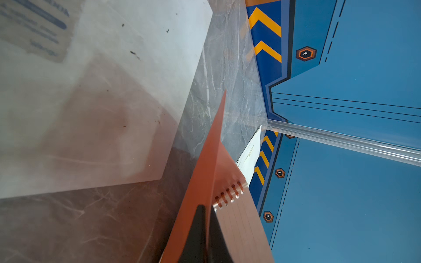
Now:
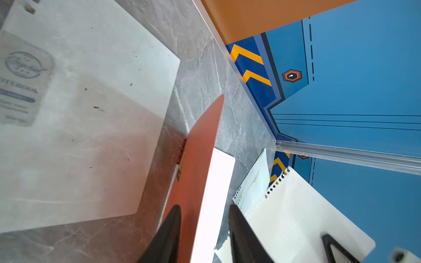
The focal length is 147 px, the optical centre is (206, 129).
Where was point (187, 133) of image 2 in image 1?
[207, 101]
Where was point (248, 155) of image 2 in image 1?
[248, 130]
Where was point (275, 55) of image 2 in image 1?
[296, 28]
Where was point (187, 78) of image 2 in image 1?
[215, 37]
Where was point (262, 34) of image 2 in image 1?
[291, 0]
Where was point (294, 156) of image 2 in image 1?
[281, 135]
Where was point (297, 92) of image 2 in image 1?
[304, 73]
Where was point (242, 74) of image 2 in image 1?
[254, 45]
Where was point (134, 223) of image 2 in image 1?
[159, 189]
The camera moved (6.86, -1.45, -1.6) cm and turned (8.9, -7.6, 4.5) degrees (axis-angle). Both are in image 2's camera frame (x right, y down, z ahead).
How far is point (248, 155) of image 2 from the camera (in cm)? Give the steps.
Match in image 1: (248, 130)
Lens distortion: small
Corrected for the turn = (248, 130) rotated by (-8.9, 7.6, -4.5) degrees = (272, 149)
Shift in x = 272 - 248 = 24 px
Pixels from centre = 272 - 206 = 66 px
Depth = (focal length * move right - pixels from centre * move ahead) / shift = (147 * 6.86 - 66 * (-1.6)) / 24 = (1008.42 - (-105.6)) / 24 = 1114.02 / 24 = 46.4 cm
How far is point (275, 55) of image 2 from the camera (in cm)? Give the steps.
Match in image 1: (296, 28)
Lens distortion: small, but non-square pixels can throw off triangulation
Estimated depth: about 34.3 cm
